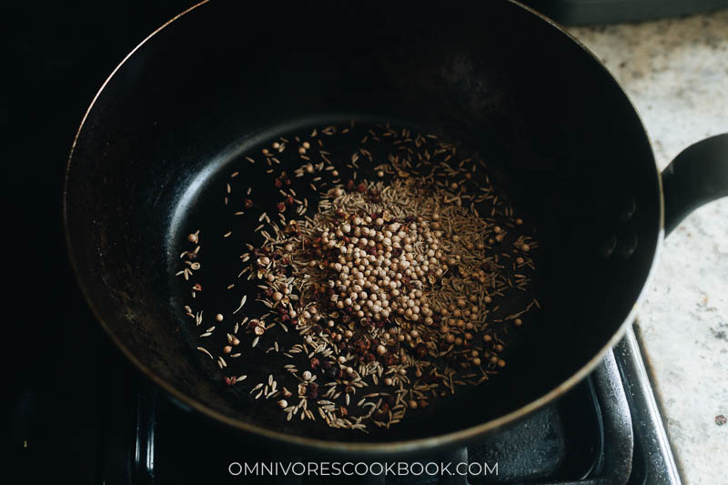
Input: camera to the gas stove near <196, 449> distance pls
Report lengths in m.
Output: 0.342
